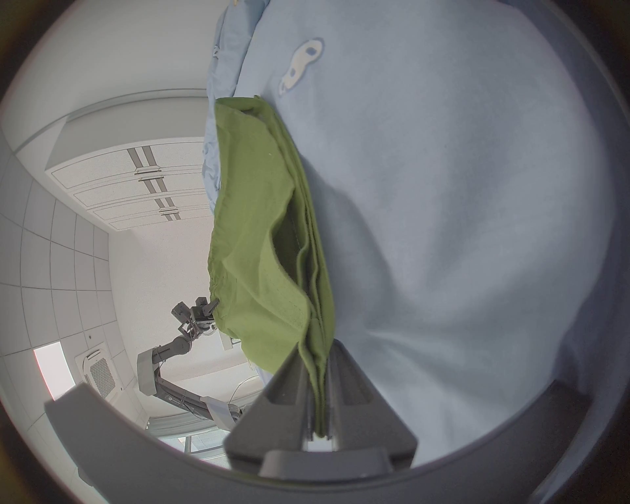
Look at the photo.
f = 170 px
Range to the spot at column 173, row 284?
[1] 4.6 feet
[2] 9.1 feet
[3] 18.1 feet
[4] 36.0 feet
[2] 9.1 feet
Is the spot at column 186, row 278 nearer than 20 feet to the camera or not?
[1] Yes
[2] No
[1] Yes
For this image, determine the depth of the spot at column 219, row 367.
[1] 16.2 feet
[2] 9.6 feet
[2] 9.6 feet
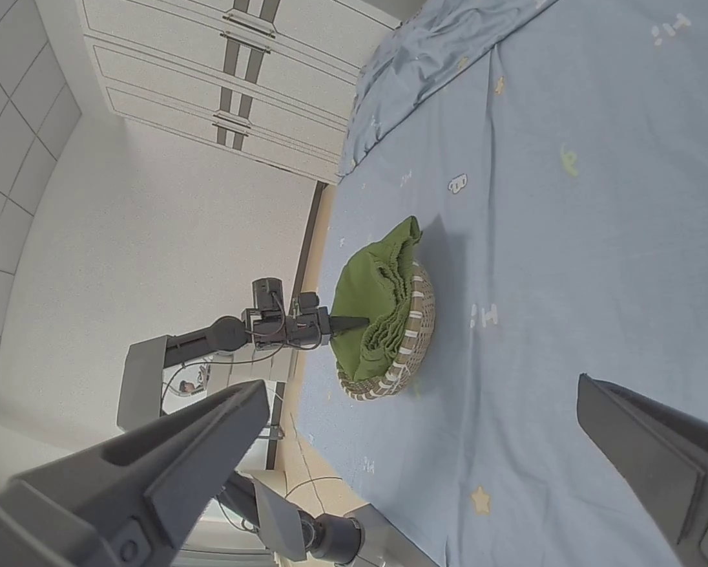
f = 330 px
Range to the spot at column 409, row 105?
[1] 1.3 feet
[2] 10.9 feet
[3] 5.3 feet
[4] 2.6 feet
[4] 2.6 feet
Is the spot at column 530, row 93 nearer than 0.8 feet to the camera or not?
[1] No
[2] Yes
[1] No
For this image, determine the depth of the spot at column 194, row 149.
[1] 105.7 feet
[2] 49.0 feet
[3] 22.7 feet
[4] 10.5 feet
[4] 10.5 feet
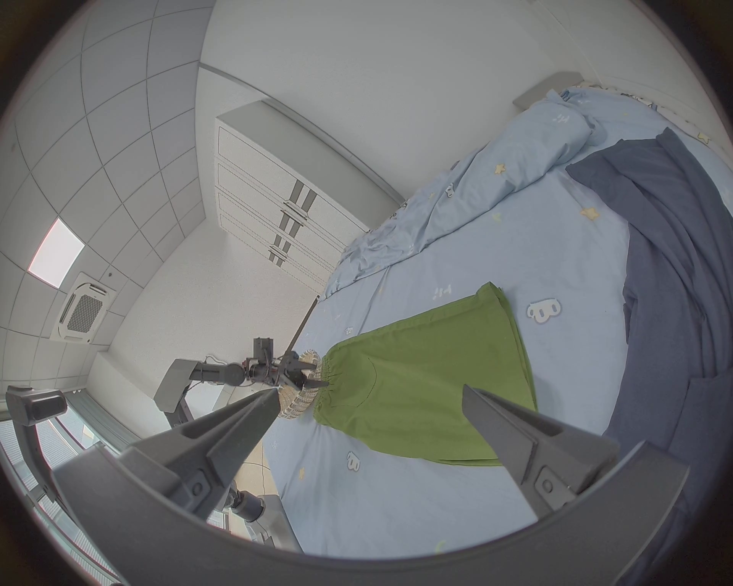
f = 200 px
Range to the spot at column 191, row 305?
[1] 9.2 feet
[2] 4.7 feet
[1] 9.2 feet
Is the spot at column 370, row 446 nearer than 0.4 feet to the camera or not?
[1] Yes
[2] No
[2] No
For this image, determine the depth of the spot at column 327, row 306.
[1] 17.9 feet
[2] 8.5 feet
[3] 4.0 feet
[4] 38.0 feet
[3] 4.0 feet
